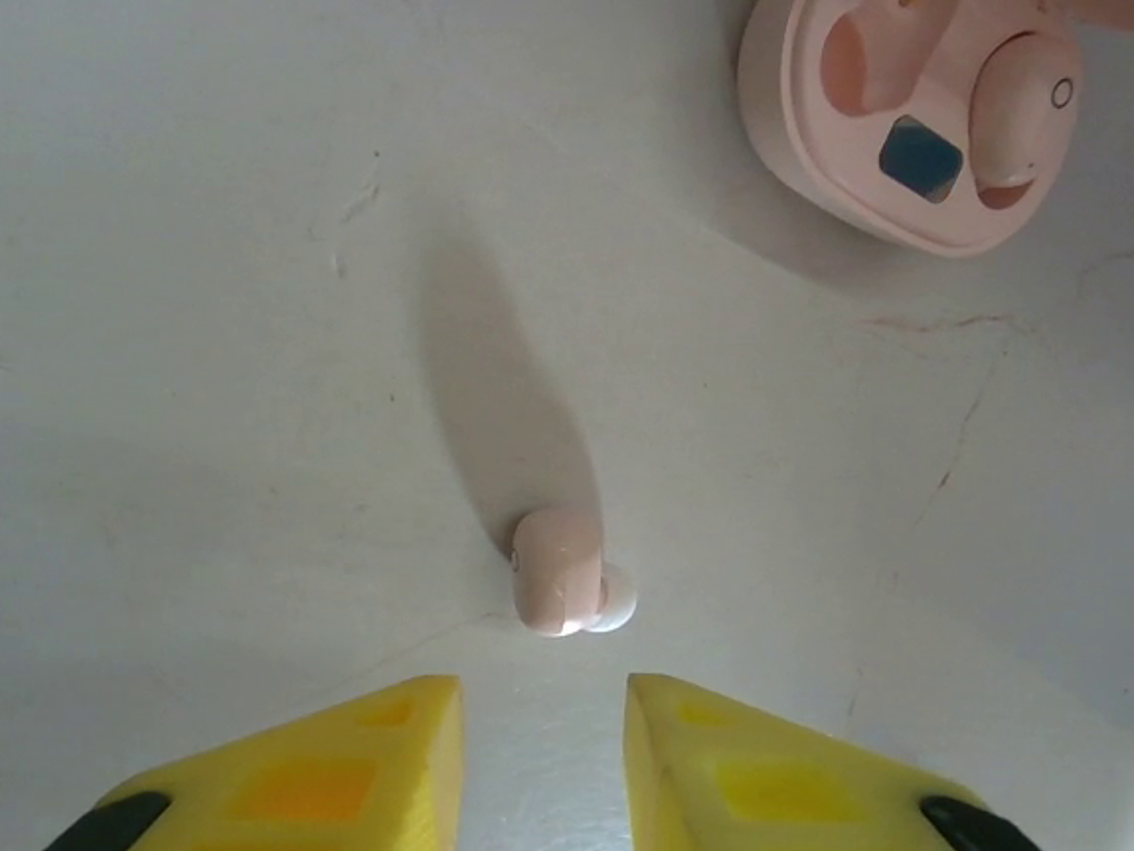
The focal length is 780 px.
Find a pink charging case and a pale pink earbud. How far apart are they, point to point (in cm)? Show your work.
Pink charging case: pixel (915, 103), depth ~ 11.1 cm
Pale pink earbud: pixel (560, 573), depth ~ 12.2 cm
Difference in the image plane ~ 8.6 cm
Depth difference = 12.2 - 11.1 = 1.1 cm
Straight-line distance = sqrt(difference in the image plane**2 + depth difference**2) = sqrt(8.6**2 + 1.1**2) = 8.7 cm
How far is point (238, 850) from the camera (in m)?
0.06
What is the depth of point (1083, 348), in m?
0.17
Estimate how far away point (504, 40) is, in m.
0.10
